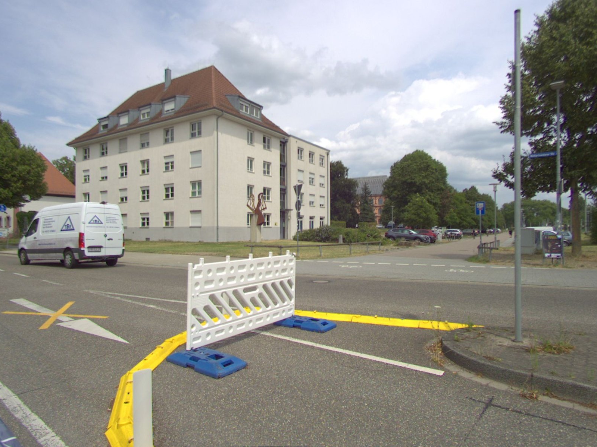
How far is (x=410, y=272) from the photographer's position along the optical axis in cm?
1278

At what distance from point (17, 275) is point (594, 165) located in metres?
23.8

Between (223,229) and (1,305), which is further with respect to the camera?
(223,229)

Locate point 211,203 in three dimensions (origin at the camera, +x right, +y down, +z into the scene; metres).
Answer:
(-7.76, -1.73, 32.72)

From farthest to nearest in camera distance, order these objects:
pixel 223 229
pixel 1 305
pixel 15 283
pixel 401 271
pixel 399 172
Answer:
pixel 399 172
pixel 223 229
pixel 401 271
pixel 15 283
pixel 1 305

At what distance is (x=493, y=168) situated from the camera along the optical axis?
748 inches

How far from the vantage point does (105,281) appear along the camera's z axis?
34.2 ft

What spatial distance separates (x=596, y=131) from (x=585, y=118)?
1.14 meters

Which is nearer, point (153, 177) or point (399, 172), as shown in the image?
point (153, 177)

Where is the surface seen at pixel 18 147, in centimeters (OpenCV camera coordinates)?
(-2391, -631, 3018)

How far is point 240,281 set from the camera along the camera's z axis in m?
10.7

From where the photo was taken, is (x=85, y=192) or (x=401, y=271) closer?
(x=401, y=271)

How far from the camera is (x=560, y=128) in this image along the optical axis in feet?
50.0

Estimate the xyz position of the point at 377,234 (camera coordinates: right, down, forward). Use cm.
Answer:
(798, 108, 3883)

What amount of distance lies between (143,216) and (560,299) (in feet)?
120

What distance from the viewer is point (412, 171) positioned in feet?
264

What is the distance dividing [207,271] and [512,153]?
15.1 meters

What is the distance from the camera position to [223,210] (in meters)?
33.6

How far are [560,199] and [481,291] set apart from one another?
8.90m

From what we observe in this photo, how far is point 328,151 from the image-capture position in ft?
173

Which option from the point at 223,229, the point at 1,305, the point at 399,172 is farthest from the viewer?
the point at 399,172

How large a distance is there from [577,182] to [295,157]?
30747 mm

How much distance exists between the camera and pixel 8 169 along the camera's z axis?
91.5 feet
